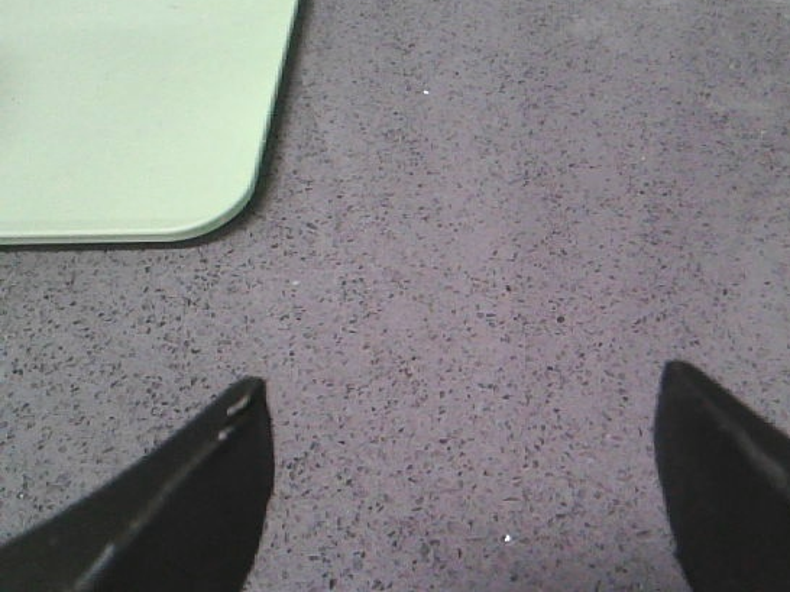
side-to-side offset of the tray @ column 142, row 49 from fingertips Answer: Left by 194 millimetres
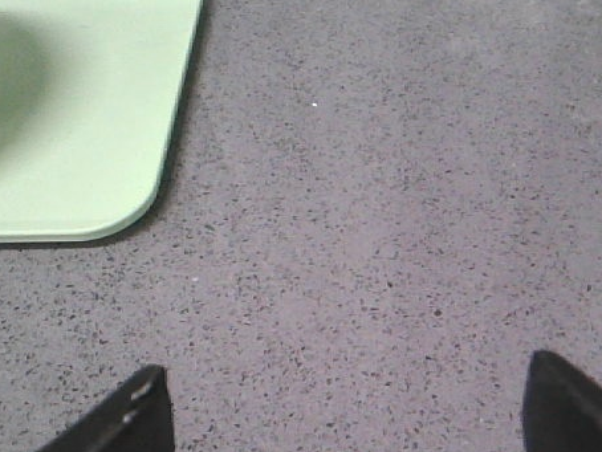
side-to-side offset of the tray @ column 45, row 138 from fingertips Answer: Left by 177 millimetres
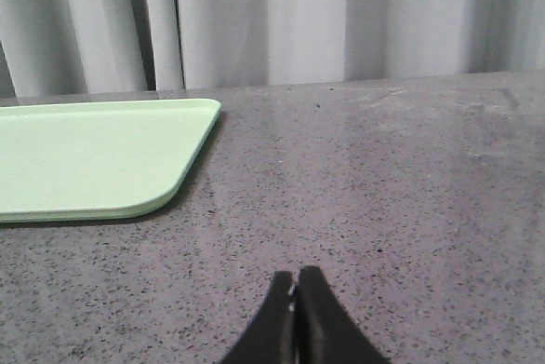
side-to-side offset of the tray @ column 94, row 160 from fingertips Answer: Left by 187 millimetres
